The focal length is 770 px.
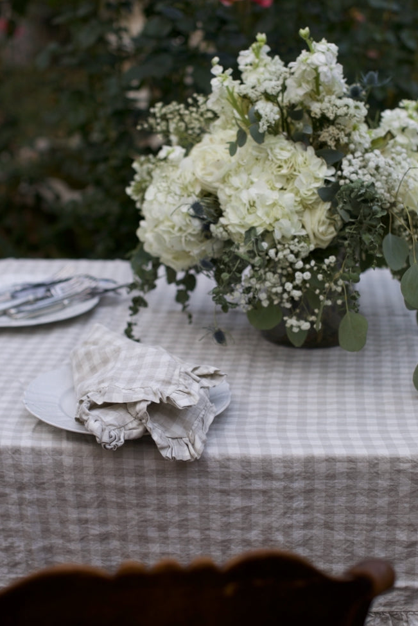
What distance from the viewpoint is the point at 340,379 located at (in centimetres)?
118

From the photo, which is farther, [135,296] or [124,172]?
[124,172]

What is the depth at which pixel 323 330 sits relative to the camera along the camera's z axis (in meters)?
1.24

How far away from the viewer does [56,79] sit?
2628mm

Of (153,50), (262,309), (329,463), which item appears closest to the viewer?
(329,463)

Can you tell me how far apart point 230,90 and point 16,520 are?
0.68 m

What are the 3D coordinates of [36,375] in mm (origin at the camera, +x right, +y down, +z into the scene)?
(-266, 97, 1194)

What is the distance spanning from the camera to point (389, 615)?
3.32 feet

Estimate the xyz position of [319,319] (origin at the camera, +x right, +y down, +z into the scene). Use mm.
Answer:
(158, 9, 1093)

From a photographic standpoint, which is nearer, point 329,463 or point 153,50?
point 329,463

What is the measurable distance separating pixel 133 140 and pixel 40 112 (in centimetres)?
174

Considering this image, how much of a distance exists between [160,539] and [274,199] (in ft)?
1.61

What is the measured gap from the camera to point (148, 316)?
4.65 feet

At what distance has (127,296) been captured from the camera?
1508 millimetres

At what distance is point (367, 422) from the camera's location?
105cm

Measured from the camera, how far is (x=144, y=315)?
1.43m

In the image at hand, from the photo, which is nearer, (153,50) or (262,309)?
(262,309)

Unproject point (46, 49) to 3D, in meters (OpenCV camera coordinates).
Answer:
(-0.53, -0.86, 2.49)

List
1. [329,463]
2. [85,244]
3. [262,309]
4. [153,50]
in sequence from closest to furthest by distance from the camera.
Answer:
[329,463], [262,309], [153,50], [85,244]

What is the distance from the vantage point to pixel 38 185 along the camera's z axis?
3.42 meters

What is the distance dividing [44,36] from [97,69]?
3257 mm

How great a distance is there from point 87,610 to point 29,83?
4078 mm

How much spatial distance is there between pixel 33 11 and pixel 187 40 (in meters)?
2.85
